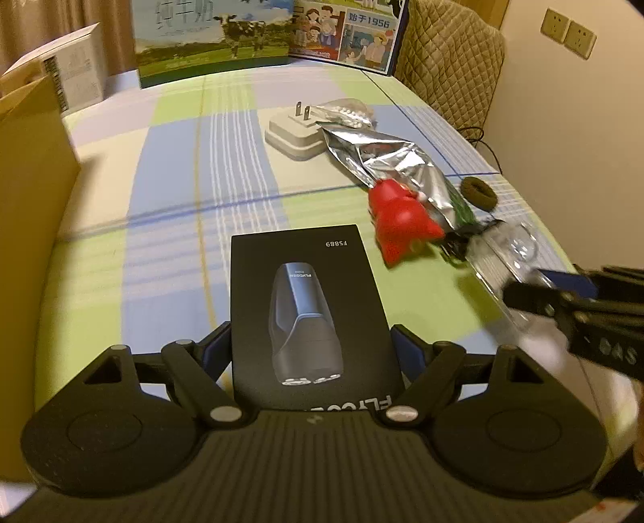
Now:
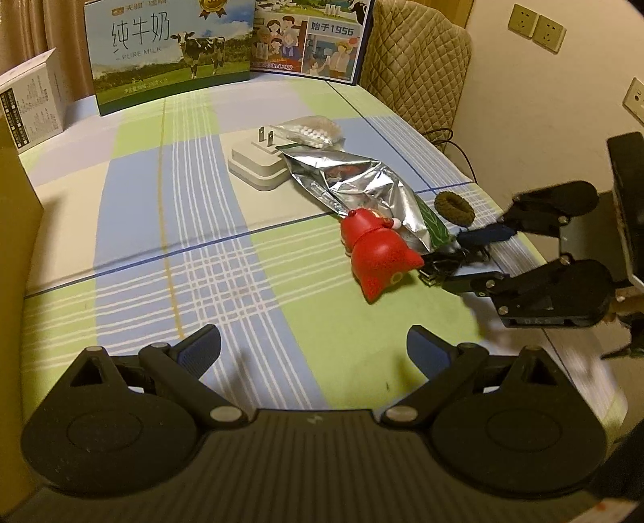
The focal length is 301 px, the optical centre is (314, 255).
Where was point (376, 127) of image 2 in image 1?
[407, 115]
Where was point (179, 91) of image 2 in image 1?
[219, 70]
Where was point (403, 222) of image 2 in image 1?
[430, 199]
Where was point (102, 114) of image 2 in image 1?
[142, 86]
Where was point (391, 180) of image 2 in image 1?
[421, 160]
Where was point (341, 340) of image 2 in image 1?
hidden
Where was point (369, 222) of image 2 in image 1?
[395, 192]
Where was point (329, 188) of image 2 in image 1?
[363, 163]
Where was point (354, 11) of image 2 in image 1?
[391, 5]
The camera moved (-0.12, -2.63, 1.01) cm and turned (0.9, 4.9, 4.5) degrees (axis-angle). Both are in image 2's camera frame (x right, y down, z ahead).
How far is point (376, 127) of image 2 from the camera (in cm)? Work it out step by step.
In image 1: (407, 115)
Lens distortion: too large to triangulate
Estimated depth: about 41.0 cm
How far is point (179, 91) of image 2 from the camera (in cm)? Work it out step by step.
In image 1: (219, 70)
Lens distortion: too large to triangulate
Estimated depth: about 41.0 cm
